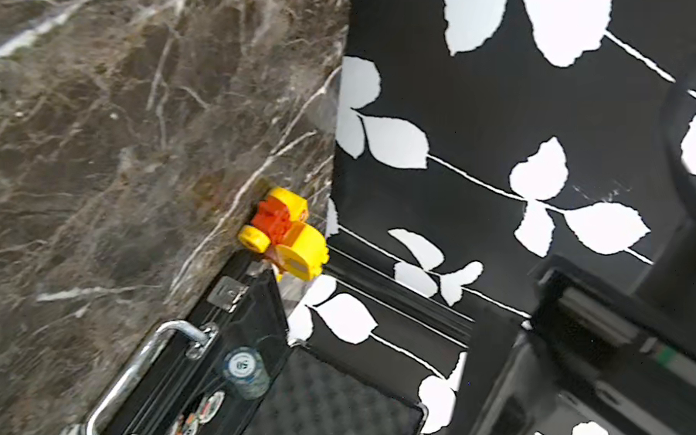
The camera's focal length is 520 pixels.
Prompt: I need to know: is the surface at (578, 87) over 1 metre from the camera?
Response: no

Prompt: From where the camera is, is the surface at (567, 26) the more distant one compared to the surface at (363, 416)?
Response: no

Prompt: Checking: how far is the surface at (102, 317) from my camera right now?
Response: 0.42 metres

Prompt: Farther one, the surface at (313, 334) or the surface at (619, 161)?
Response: the surface at (313, 334)

